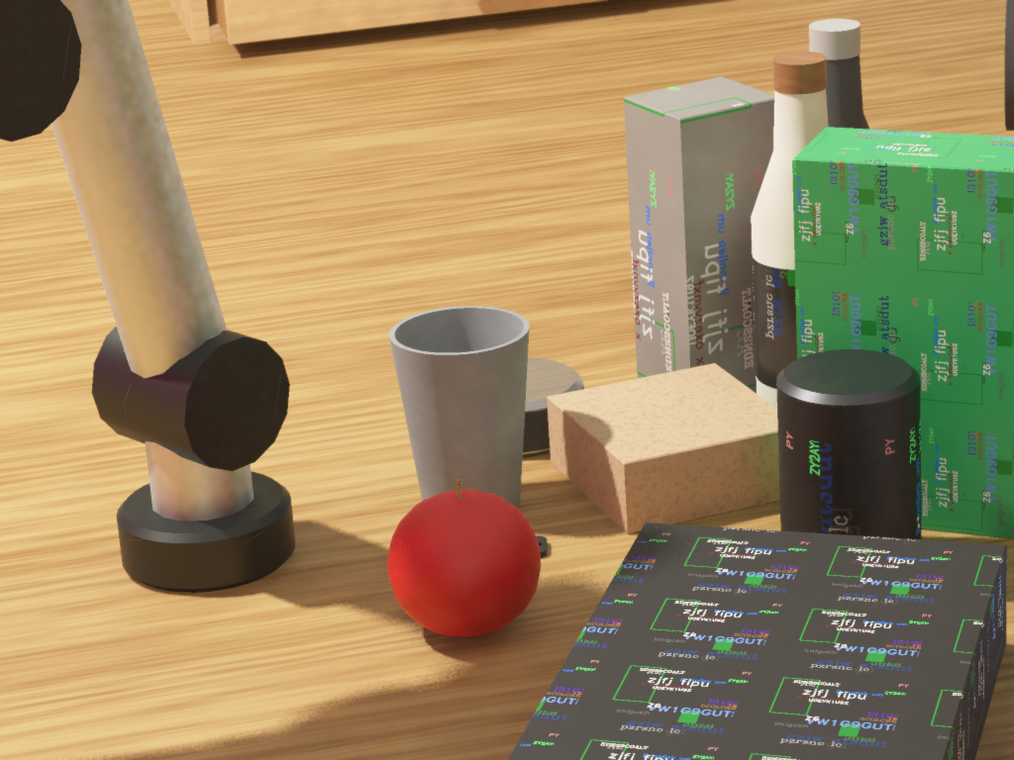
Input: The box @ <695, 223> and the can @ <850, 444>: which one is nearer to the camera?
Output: can
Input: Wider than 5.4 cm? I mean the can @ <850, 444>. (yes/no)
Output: yes
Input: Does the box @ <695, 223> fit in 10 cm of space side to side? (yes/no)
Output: yes
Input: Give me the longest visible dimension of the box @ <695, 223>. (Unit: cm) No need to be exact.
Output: 17
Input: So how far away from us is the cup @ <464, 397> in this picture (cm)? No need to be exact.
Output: 151
